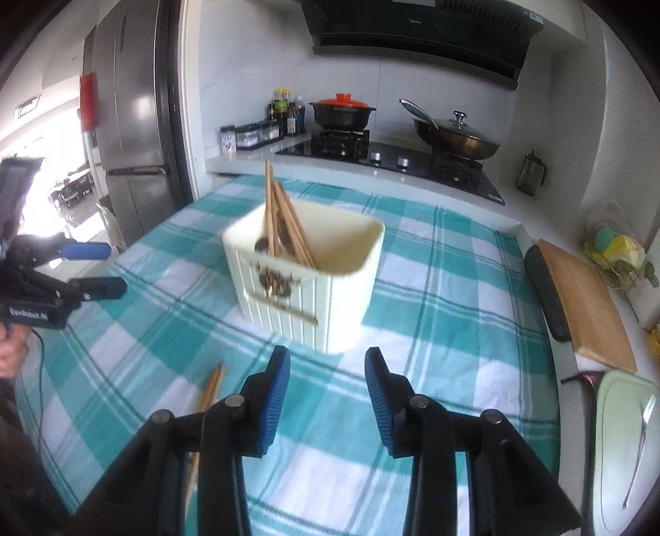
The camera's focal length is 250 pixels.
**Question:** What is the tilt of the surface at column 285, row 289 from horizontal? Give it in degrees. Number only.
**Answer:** 88

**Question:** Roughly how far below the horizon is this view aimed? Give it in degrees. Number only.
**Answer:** 40

